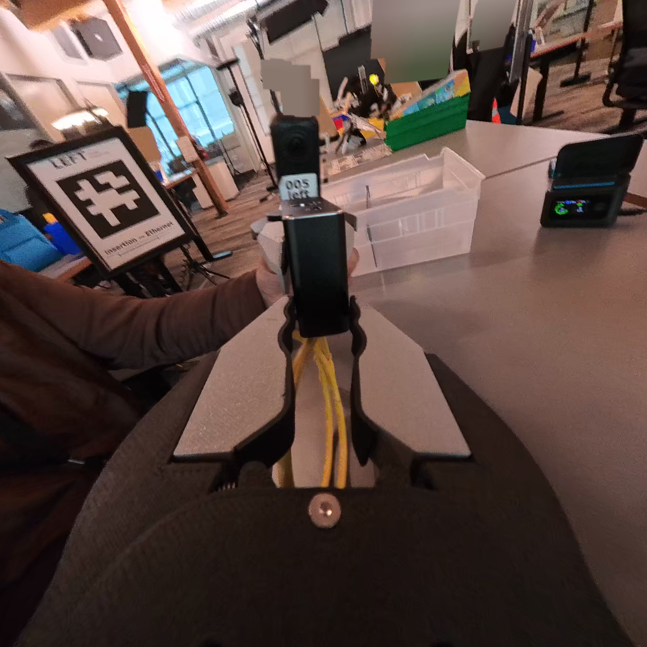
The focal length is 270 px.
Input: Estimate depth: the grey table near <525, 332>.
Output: 26.2 cm
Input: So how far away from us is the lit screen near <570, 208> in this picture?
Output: 35.0 cm
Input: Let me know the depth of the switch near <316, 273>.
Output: 12.8 cm
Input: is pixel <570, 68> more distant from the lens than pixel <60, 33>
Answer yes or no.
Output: yes
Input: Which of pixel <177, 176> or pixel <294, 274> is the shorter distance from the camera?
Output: pixel <294, 274>
